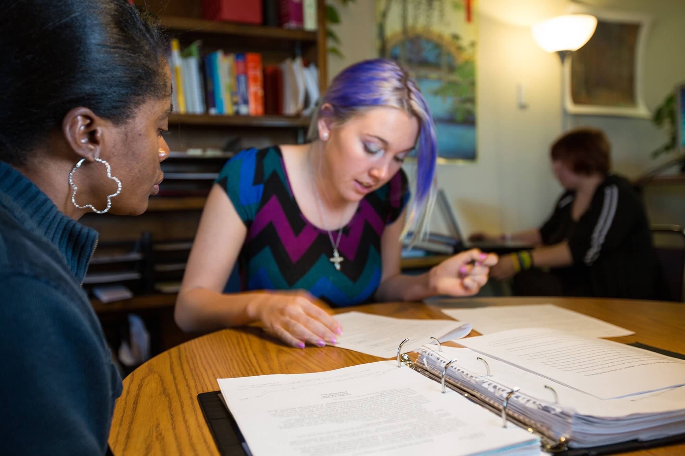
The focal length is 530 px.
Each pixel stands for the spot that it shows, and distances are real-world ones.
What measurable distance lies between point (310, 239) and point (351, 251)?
12 centimetres

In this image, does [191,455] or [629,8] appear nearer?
[191,455]

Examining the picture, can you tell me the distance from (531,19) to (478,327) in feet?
8.80

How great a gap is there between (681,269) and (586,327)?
1161 mm

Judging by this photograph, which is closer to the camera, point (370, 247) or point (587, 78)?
point (370, 247)

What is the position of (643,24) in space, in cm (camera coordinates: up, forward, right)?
(126, 329, 186)

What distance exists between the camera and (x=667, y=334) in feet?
3.15

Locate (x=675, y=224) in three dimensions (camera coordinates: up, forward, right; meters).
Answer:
(0.02, 3.30, 2.07)

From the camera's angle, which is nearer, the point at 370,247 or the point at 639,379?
the point at 639,379

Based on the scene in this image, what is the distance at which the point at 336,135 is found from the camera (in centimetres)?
133

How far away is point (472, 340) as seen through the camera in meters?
0.84

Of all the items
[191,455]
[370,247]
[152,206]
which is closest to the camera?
[191,455]

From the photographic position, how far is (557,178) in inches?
109

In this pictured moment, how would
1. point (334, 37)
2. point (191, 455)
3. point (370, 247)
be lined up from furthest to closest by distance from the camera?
1. point (334, 37)
2. point (370, 247)
3. point (191, 455)

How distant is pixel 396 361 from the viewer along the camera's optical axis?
785 millimetres

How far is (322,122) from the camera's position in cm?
139

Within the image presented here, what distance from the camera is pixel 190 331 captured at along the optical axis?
3.95 feet

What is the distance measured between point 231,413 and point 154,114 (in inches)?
14.1

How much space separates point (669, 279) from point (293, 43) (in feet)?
6.09

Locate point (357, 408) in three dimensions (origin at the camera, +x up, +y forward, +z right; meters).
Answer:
(-0.20, 0.59, 0.02)

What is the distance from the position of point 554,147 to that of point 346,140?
179 cm

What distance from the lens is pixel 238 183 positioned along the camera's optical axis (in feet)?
4.25

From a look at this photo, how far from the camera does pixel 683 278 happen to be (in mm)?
1861
